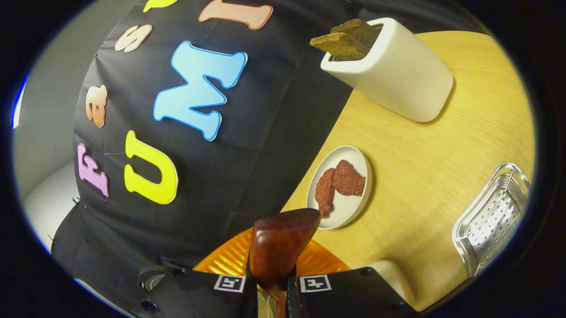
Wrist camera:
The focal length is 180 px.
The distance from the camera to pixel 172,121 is 21.1 in.
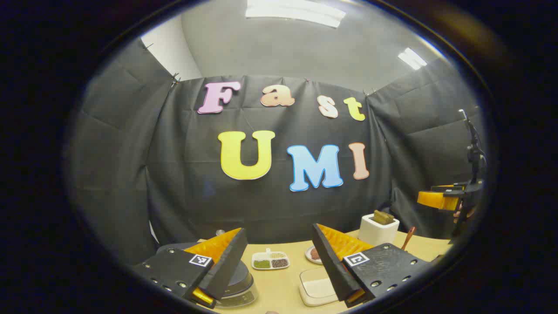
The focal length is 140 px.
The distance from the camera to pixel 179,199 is 26.6 in.
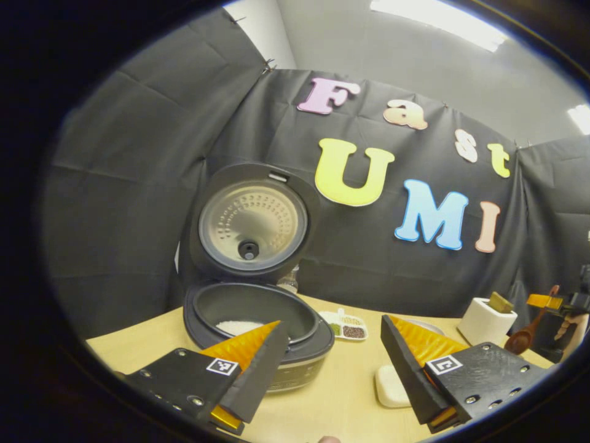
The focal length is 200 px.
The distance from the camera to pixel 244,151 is 35.2 in.
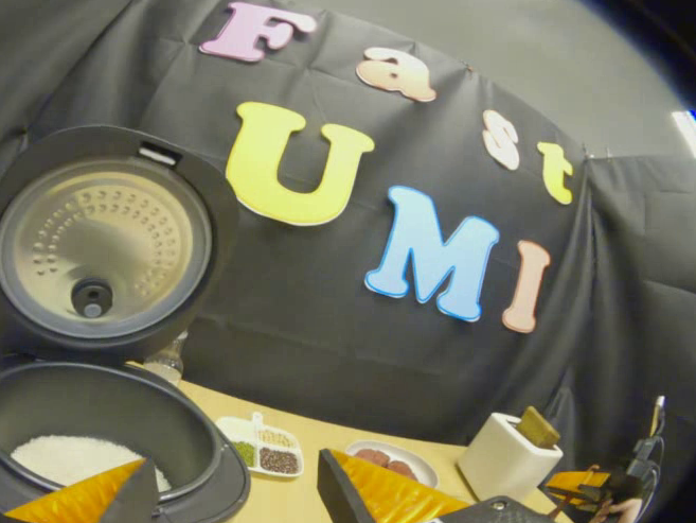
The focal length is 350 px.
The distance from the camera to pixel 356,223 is 34.6 in.
